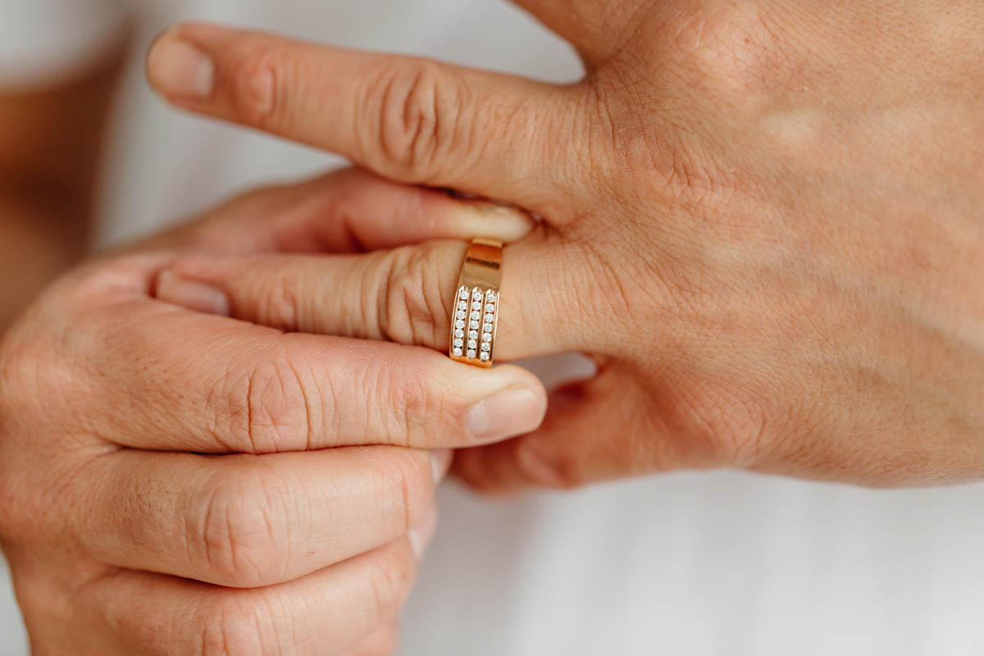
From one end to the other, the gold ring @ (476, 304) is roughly 0.8 inches.
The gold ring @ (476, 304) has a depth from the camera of 7.9 inches.
